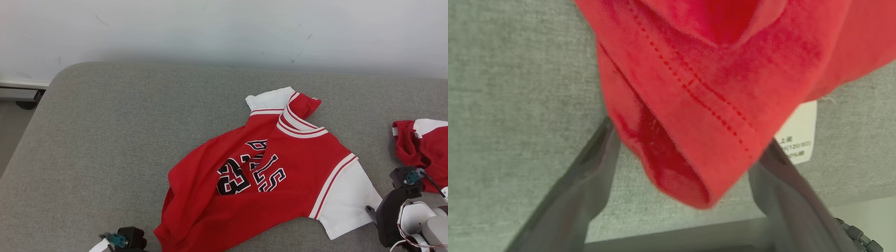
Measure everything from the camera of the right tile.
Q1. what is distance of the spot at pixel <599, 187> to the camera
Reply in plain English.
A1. From where the picture was taken, the spot at pixel <599, 187> is about 8.1 cm away.

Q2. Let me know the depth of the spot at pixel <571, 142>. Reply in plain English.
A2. The spot at pixel <571, 142> is at a depth of 9.0 cm.

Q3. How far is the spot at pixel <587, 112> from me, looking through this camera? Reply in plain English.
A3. The camera sees the spot at pixel <587, 112> at a depth of 8.8 cm.

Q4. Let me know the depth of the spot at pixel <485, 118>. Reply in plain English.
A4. Looking through the camera, the spot at pixel <485, 118> is about 7.7 cm away.

